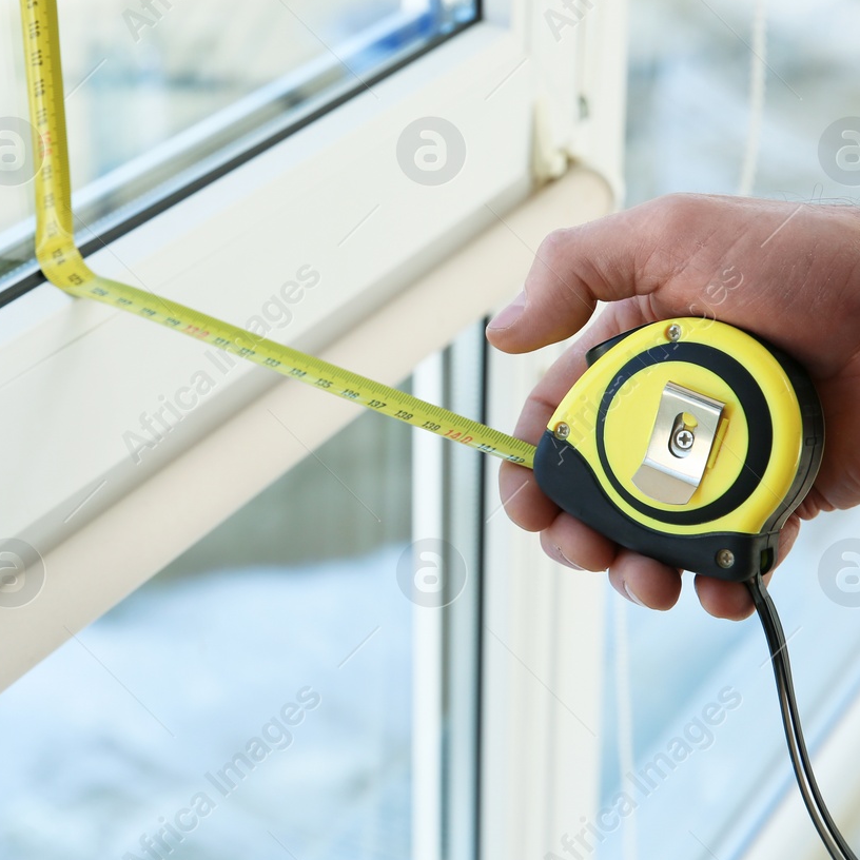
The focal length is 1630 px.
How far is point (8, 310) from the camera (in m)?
0.403
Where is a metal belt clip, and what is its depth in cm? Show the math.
Pixel: (679, 445)
Edge pixels: (660, 501), (696, 393)
Apparent size = sqrt((696 - 660)^2 + (501 - 393)^2) = 114 px
Physical size: about 2.7 cm
Distance = focal length * physical size / apparent size = 1630 * 2.7 / 114 = 38.6 cm
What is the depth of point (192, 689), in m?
0.564
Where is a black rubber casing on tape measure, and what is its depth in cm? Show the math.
Pixel: (672, 545)
Edge pixels: (550, 497), (817, 470)
Apparent size = sqrt((817 - 550)^2 + (497 - 470)^2) = 268 px
Physical size: about 6.5 cm
Distance = focal length * physical size / apparent size = 1630 * 6.5 / 268 = 39.5 cm
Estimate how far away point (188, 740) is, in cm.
56.6
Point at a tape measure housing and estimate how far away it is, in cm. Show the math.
Pixel: (733, 450)
Edge pixels: (541, 441), (820, 450)
Apparent size = sqrt((820 - 541)^2 + (450 - 441)^2) = 279 px
Physical size: about 6.6 cm
Distance = focal length * physical size / apparent size = 1630 * 6.6 / 279 = 38.6 cm
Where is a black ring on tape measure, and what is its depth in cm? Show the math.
Pixel: (744, 399)
Edge pixels: (687, 344), (706, 521)
Apparent size = sqrt((706 - 687)^2 + (521 - 344)^2) = 178 px
Physical size: about 4.1 cm
Distance = focal length * physical size / apparent size = 1630 * 4.1 / 178 = 37.5 cm
